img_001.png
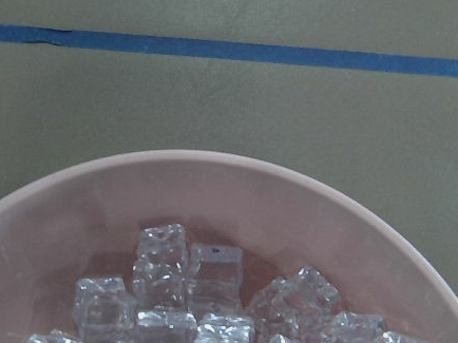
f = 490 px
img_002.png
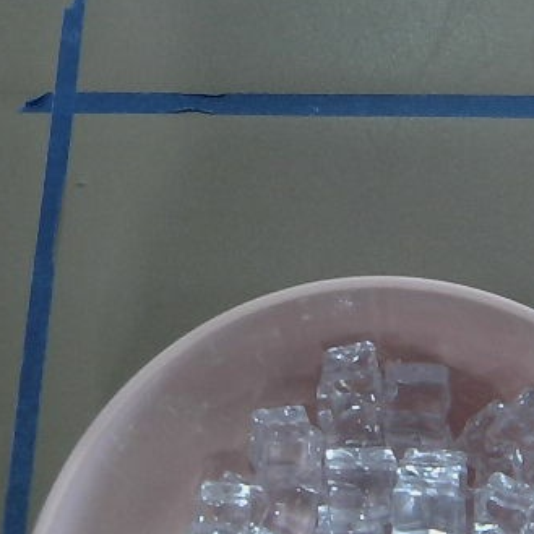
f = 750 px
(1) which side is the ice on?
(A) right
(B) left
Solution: (A)
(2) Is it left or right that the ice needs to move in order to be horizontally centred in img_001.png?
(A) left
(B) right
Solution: (B)
